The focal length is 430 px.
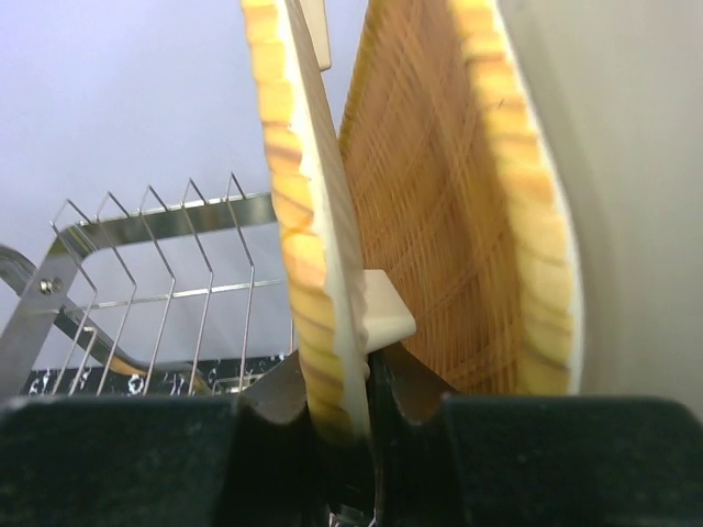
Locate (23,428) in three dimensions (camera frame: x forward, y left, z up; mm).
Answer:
(33, 26, -12)

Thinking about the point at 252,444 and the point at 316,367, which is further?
the point at 316,367

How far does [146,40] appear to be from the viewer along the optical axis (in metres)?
0.309

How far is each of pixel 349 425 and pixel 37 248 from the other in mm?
531

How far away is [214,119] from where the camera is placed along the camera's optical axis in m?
0.356

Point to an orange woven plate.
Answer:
[313,209]

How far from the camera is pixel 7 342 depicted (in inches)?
9.85

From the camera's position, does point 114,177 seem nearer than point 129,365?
No

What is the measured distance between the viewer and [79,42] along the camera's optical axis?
310 mm

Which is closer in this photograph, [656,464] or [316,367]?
[656,464]

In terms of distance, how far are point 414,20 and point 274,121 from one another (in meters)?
0.101

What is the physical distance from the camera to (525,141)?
0.268 feet

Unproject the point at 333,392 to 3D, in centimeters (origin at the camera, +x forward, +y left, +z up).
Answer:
(7.6, 0.4, -2.2)

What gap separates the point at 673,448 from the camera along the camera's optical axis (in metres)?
0.032

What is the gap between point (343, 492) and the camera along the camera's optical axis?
84mm

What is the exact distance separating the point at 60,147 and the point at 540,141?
16.79 inches

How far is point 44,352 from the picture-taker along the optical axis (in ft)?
2.130
